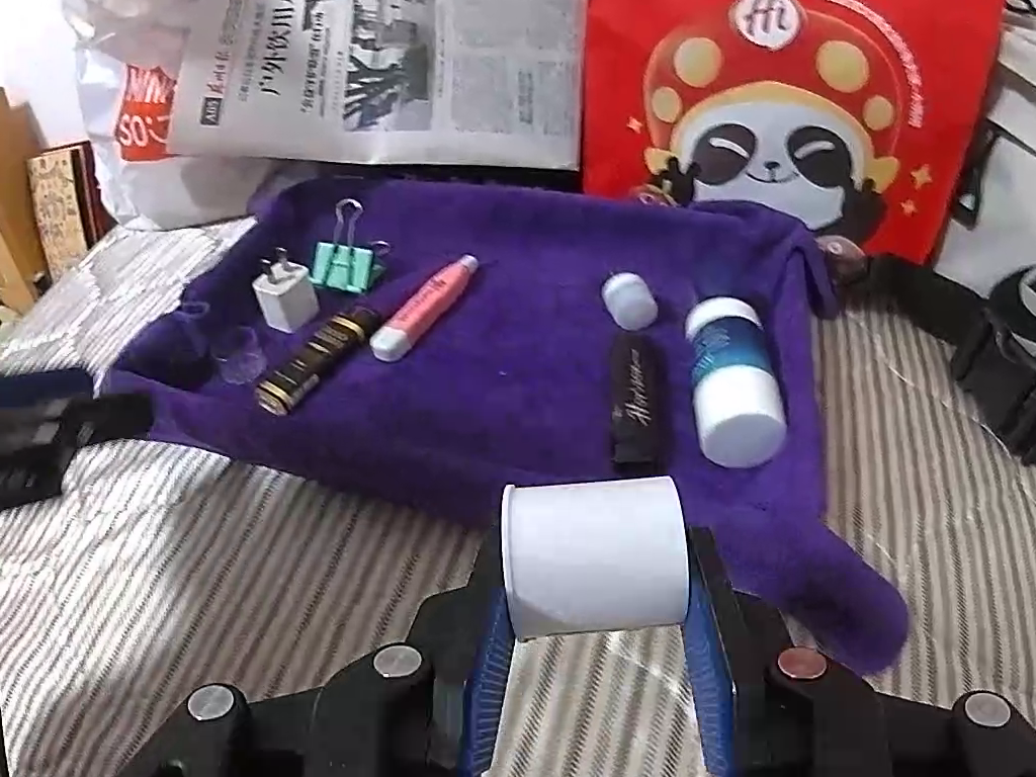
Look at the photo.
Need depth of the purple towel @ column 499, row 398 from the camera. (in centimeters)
28.7
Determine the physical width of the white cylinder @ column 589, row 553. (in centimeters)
3.1
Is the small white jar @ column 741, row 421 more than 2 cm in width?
yes
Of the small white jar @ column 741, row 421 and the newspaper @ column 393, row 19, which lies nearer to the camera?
small white jar
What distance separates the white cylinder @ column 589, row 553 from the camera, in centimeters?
10.1
